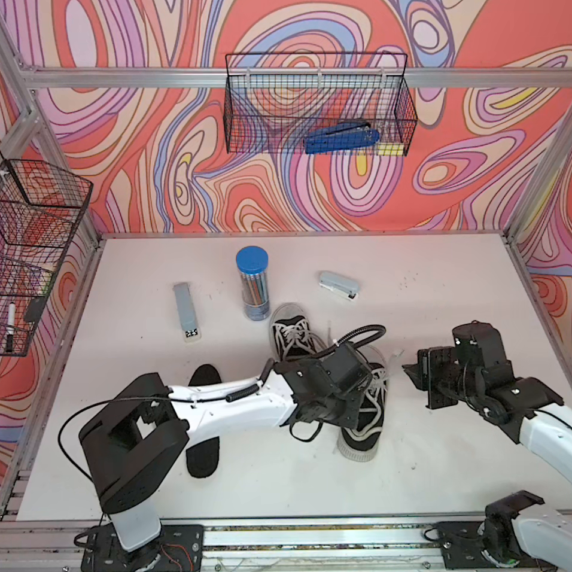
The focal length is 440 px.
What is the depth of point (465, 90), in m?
0.964
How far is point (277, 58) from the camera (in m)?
0.909
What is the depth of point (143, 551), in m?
0.639
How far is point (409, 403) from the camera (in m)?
0.907
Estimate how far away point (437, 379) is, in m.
0.726
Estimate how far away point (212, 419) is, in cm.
49.1
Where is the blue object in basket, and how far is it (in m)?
(362, 134), 0.882 m
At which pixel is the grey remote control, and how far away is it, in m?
(188, 317), 0.976 m
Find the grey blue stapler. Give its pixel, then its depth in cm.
(344, 287), 106.4 cm
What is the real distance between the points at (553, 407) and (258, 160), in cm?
81.3
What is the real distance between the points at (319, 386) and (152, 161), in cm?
73.1
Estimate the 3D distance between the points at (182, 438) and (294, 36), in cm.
78.6
